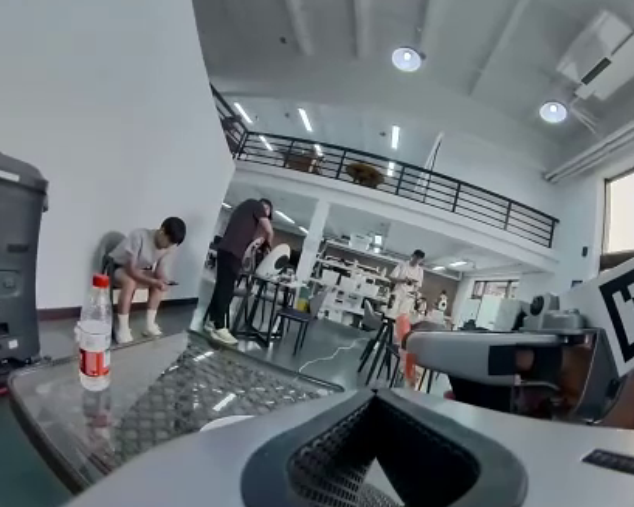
1. Estimate the camera's range to the point at (x=268, y=177). I need it in m. Number only.
4.97
2. Report the depth value at the point at (x=327, y=75). I need it in m. Number only.
5.04
3. Camera distance of the point at (x=578, y=177), in m? Number only.
2.96
4. Tell me the distance from the camera to the point at (x=374, y=75). I need it in m. Number only.
4.75
5. The point at (x=465, y=104) vs the point at (x=428, y=152), which is nearer the lens?
point at (x=465, y=104)
